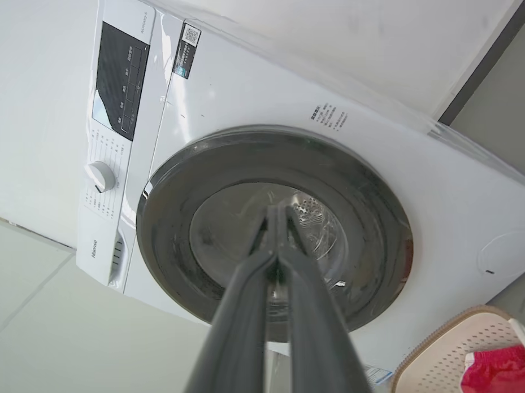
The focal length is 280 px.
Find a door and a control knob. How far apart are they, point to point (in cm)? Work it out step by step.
Door: pixel (365, 223), depth ~ 44.6 cm
Control knob: pixel (102, 175), depth ~ 48.7 cm
Offset in the image plane ~ 45.4 cm
Depth offset = 48.7 - 44.6 = 4.1 cm
Straight-line distance = sqrt(offset in the image plane**2 + depth offset**2) = sqrt(45.4**2 + 4.1**2) = 45.6 cm
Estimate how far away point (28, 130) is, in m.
1.117
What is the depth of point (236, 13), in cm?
85.4
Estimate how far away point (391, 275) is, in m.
0.480
